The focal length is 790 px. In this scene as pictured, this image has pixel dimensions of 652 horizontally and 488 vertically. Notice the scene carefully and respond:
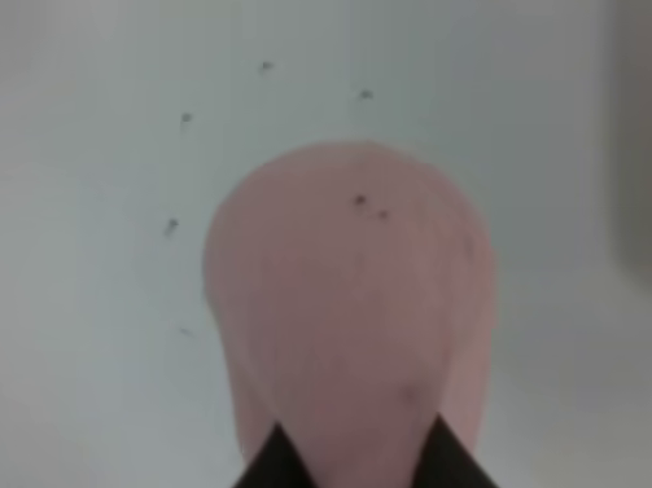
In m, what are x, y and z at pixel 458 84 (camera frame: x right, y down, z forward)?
(0.046, -0.055, 0.272)

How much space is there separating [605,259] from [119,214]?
180 millimetres

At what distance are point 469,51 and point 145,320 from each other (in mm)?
151

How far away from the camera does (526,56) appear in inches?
10.67

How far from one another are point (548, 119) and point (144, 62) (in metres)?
0.141

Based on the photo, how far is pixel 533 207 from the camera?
290mm

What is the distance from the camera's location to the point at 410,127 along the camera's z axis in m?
0.276

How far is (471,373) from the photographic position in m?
0.309

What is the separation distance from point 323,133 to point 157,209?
0.211 ft

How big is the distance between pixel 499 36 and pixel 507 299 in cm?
9.8

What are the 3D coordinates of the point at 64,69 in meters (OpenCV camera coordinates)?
(-0.086, -0.058, 0.260)

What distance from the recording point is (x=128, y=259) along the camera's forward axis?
284 millimetres

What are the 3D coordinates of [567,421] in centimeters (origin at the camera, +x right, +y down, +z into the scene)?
(9.7, 7.1, 32.1)

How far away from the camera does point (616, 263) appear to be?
0.983ft

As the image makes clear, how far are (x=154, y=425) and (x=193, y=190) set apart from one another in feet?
0.315

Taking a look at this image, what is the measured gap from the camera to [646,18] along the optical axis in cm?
27.0

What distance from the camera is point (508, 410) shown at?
318mm

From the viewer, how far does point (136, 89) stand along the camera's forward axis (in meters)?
0.265
